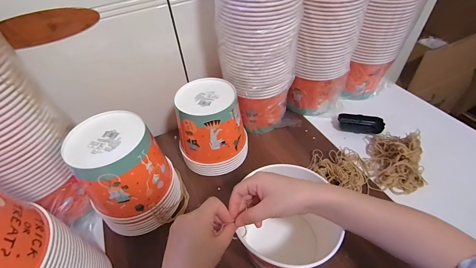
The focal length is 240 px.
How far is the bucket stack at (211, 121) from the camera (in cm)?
55.5
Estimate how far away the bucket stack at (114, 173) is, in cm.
45.5
